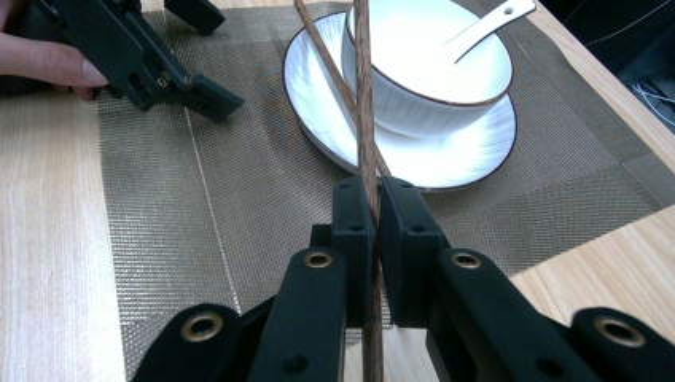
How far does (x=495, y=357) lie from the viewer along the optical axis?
50 millimetres

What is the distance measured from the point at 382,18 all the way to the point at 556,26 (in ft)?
1.006

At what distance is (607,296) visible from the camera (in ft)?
0.781

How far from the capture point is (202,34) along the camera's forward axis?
0.954ft

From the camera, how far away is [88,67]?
0.194 m

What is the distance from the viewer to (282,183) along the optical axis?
0.232 meters

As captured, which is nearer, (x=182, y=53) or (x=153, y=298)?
(x=153, y=298)

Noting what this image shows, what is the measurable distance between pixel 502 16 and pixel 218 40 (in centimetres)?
22.1

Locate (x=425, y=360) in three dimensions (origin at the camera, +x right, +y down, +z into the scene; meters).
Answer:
(0.050, 0.095, 0.193)

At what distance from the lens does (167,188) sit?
215 mm

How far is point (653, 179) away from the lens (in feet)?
1.021

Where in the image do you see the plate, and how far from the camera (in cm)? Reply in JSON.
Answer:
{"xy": [470, 156], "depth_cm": 26.3}

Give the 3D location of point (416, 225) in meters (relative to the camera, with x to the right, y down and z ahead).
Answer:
(0.018, 0.008, 0.080)

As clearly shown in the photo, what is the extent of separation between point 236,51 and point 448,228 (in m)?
0.220

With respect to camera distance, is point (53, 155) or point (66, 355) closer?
point (66, 355)

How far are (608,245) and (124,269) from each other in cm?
33.1

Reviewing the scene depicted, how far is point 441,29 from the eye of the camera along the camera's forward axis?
0.826ft

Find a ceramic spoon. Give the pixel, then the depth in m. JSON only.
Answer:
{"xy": [484, 19], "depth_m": 0.242}

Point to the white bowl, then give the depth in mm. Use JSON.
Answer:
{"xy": [430, 67], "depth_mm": 247}

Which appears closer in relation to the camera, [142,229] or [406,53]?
[142,229]
